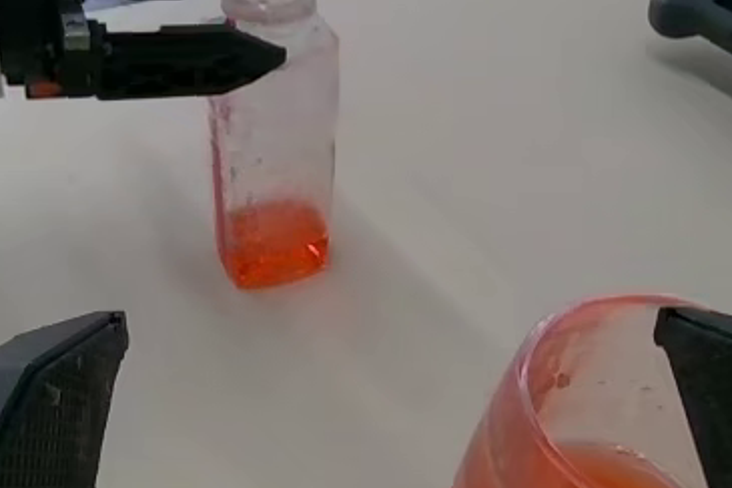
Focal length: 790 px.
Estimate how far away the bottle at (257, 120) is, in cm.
35.7
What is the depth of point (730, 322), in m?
0.094
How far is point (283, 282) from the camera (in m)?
0.417
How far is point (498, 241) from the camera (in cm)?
45.0
